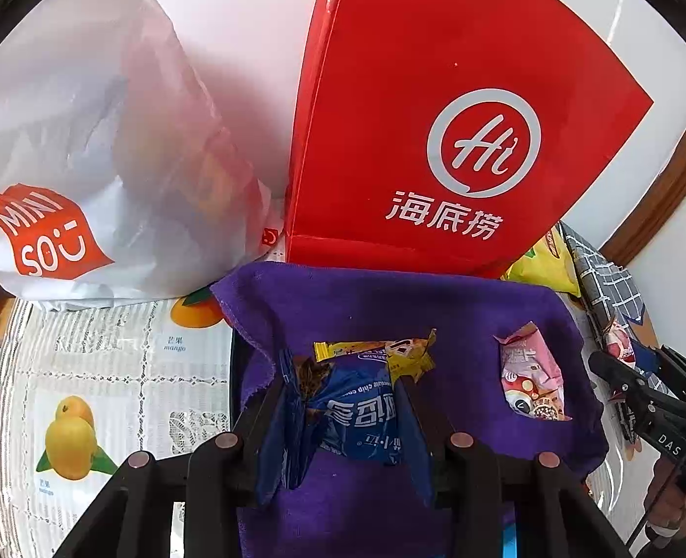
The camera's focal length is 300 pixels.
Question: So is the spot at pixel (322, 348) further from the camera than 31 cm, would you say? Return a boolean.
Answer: false

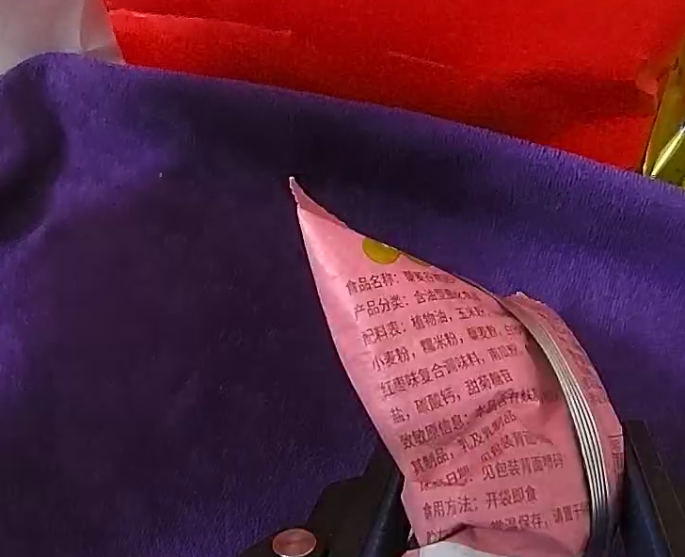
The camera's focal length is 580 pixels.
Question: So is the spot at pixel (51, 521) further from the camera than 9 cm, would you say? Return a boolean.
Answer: true

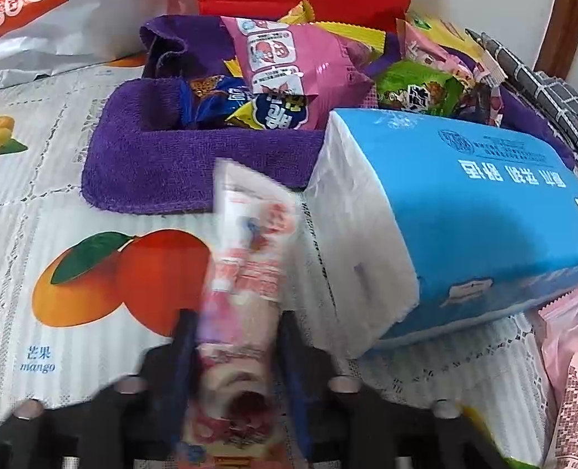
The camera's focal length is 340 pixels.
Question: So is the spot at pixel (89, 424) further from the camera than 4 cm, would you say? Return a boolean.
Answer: true

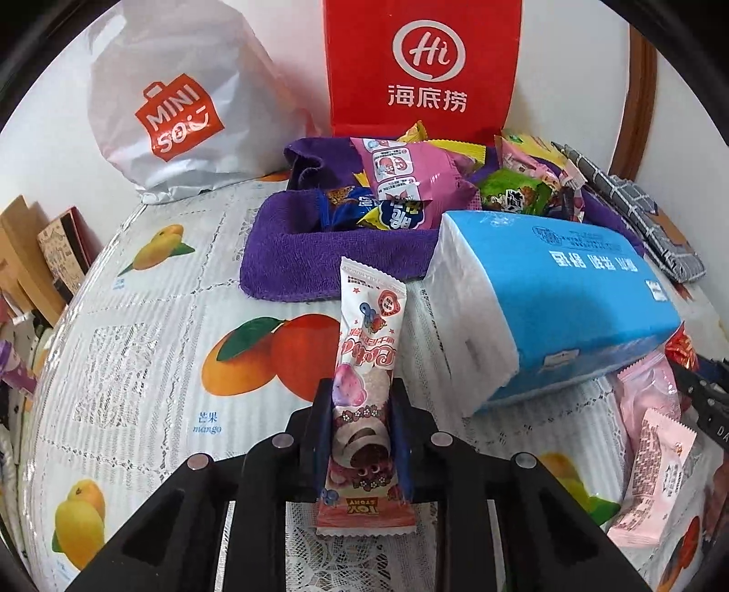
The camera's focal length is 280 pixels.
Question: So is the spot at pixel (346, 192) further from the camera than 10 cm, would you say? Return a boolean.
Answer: true

